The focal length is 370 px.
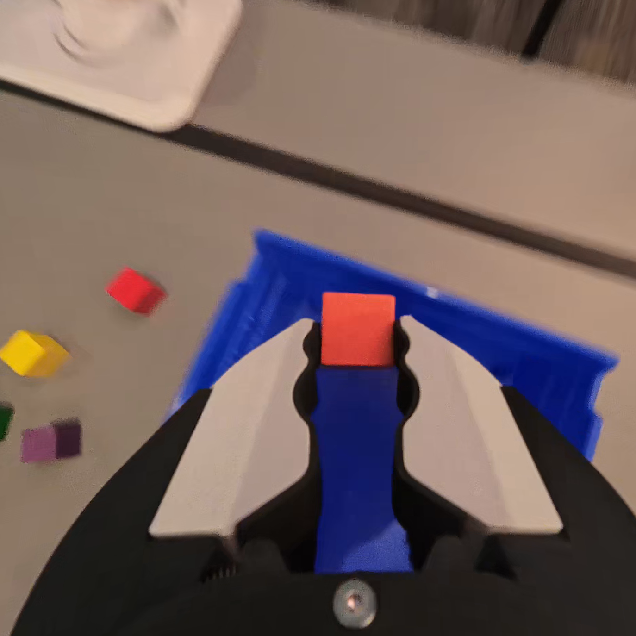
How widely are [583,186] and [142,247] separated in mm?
385

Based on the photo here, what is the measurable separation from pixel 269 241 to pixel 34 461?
240mm

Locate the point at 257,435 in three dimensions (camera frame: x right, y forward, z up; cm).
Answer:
(-1.3, 8.2, -2.6)

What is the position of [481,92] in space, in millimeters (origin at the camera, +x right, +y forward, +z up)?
(151, 340, 205)

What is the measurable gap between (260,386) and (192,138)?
0.334m

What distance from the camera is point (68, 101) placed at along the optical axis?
15.27 inches

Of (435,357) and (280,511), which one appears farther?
(435,357)

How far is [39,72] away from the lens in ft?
1.288

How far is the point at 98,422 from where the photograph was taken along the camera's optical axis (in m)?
0.315

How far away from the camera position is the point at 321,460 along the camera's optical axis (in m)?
0.283

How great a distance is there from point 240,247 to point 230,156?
3.43 inches

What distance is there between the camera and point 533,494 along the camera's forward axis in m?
0.062

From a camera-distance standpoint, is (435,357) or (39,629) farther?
(435,357)

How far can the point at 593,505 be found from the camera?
0.059 meters

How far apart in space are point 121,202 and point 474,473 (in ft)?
1.229

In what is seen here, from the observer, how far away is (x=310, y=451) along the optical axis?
3.00 inches

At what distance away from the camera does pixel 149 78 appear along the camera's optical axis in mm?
378

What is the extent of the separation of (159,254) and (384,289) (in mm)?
214

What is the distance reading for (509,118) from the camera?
33.0 centimetres

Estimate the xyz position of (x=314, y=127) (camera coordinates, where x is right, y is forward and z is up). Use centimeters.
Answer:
(0.0, 35.2, 17.0)
